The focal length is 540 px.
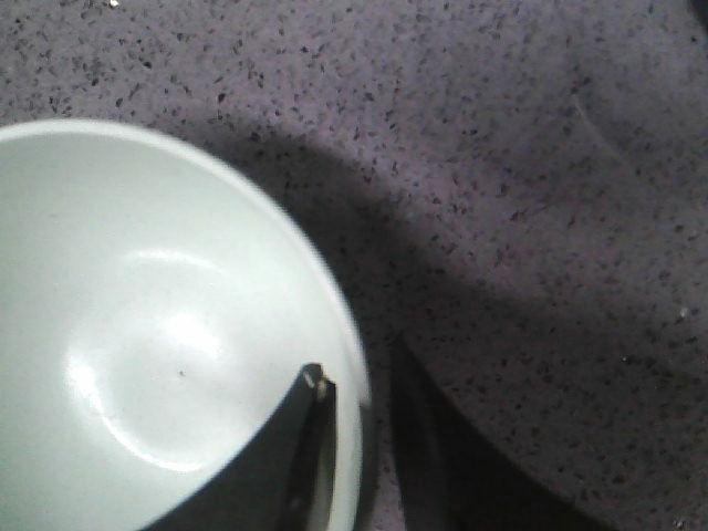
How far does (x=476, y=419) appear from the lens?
0.161m

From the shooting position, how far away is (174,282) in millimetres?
166

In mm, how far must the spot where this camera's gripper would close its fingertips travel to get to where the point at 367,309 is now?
50

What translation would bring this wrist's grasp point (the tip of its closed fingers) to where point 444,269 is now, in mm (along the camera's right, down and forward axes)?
(25, -27, 45)

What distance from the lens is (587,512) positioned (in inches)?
6.20

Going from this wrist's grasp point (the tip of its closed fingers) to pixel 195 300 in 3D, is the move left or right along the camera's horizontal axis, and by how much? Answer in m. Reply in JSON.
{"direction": "left", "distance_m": 0.050}

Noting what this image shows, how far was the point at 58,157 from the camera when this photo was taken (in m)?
0.127

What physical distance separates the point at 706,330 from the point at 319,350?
10.9 centimetres

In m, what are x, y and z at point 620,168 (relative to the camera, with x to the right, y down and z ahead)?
(0.077, -0.024, 0.156)

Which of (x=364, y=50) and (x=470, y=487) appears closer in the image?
(x=470, y=487)

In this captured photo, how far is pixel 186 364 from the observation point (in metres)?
0.168

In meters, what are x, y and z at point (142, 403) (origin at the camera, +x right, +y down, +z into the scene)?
(-0.064, 0.047, 0.170)

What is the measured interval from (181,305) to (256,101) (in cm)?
6.7

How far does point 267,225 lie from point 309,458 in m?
0.067

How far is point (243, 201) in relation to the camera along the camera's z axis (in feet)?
0.423

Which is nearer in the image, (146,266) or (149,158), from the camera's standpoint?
(149,158)

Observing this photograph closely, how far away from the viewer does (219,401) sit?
6.58 inches

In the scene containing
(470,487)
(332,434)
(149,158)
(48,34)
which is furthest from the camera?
(48,34)

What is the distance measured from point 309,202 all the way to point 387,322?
0.043 m

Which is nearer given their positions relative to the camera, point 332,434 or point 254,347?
point 332,434

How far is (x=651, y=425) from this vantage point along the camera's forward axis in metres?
0.156

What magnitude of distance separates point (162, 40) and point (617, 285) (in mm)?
156

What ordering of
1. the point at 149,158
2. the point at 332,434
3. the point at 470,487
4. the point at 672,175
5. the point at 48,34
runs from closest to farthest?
1. the point at 470,487
2. the point at 332,434
3. the point at 149,158
4. the point at 672,175
5. the point at 48,34

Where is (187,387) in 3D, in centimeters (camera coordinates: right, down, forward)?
(-5.0, 4.2, 16.8)

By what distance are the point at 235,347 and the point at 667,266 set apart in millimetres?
127

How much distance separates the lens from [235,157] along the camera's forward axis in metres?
0.169

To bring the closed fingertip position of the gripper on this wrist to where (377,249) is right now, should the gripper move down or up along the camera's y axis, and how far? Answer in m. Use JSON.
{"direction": "up", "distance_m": 0.033}
